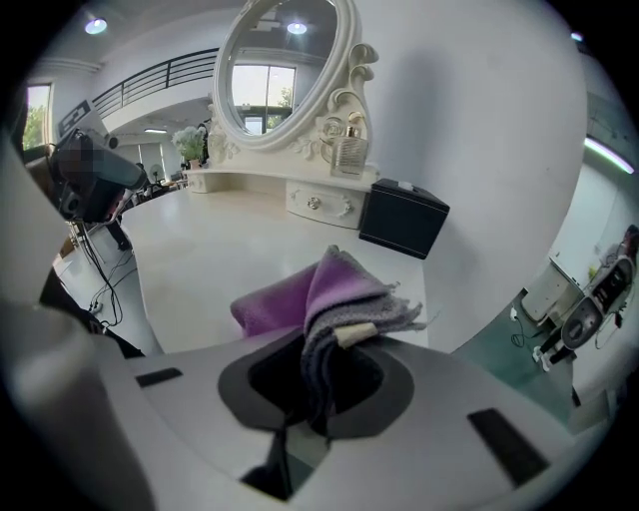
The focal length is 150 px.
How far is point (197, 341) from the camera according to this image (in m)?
0.104

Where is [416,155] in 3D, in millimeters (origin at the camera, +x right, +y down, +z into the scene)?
(324, -321, 393)

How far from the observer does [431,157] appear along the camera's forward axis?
1.166ft

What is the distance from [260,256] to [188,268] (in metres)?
0.108

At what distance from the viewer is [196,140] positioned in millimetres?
479

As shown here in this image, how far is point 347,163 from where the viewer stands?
251 mm

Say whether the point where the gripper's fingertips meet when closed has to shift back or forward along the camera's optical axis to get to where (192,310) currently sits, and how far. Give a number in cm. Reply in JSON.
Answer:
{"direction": "forward", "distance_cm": 2.1}

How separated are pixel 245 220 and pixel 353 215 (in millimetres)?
227

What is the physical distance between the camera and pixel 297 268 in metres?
0.195

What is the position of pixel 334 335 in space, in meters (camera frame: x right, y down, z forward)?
(0.009, 0.045, 0.074)

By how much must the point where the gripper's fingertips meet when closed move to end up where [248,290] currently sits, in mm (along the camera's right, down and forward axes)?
(-73, -9, 53)

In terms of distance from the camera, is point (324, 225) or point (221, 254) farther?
point (324, 225)

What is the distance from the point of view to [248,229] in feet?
0.892

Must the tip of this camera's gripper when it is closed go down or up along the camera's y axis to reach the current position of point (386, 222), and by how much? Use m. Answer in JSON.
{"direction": "up", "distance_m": 0.103}

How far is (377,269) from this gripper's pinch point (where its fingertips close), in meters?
0.133

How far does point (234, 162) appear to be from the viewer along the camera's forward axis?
0.481 meters

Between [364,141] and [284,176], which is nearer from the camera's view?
[364,141]

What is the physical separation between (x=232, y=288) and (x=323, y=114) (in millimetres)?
415

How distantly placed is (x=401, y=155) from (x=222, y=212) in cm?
59.2

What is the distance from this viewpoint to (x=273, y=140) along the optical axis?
1.203 feet

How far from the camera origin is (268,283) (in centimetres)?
17.0

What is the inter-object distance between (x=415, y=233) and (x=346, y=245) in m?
0.114

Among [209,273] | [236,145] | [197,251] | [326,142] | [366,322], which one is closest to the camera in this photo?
[366,322]

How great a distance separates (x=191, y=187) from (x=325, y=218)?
589 millimetres

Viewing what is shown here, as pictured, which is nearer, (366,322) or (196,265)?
(366,322)

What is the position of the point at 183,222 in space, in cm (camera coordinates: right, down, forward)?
(-32.1, -7.2, 28.4)

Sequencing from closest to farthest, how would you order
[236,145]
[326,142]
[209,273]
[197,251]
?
[209,273] → [197,251] → [326,142] → [236,145]
